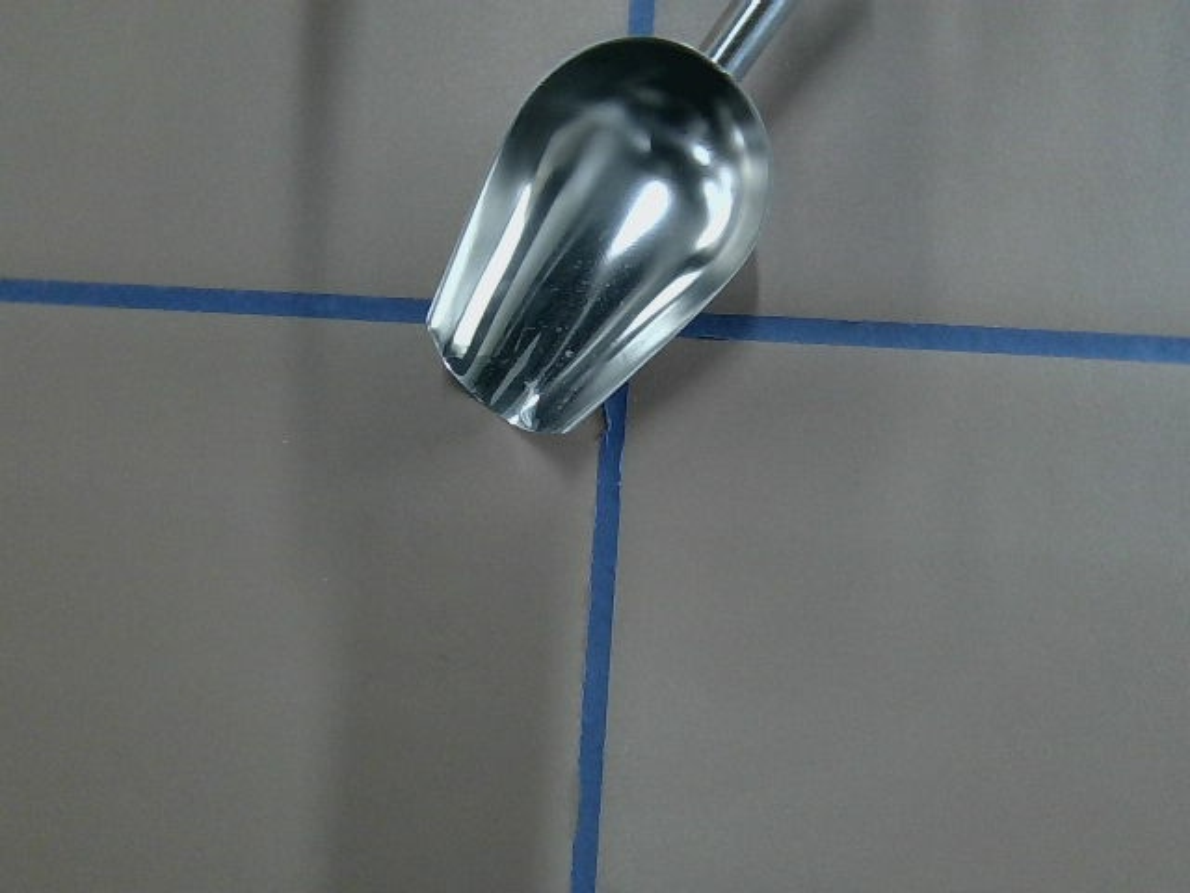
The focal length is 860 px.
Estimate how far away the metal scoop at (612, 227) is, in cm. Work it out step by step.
True span ≈ 14.7 cm
Edges: (519, 424), (695, 53)
Span in pixels = √((695 - 519)² + (424 - 53)²) = 411 px
Distance from the camera = focal length · true span / span in pixels = 860 · 14.7 / 411 = 30.8 cm
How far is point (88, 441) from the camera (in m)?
0.357
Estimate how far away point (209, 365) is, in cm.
35.3
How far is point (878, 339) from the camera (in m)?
0.334
